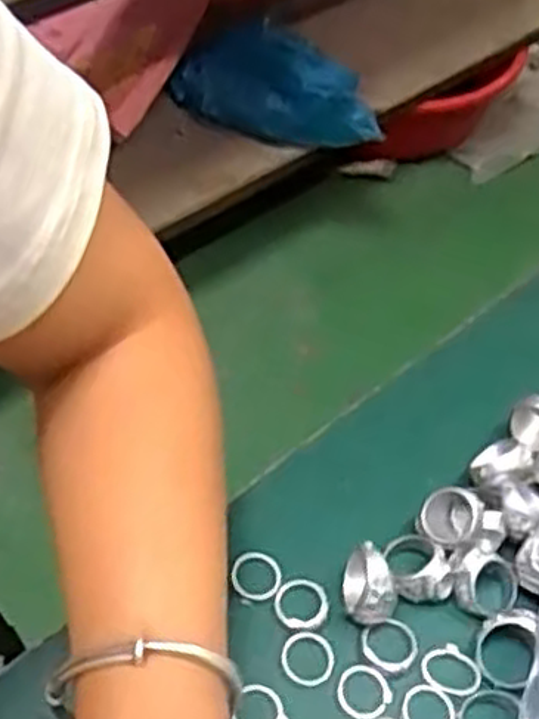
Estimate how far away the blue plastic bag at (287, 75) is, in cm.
130.0
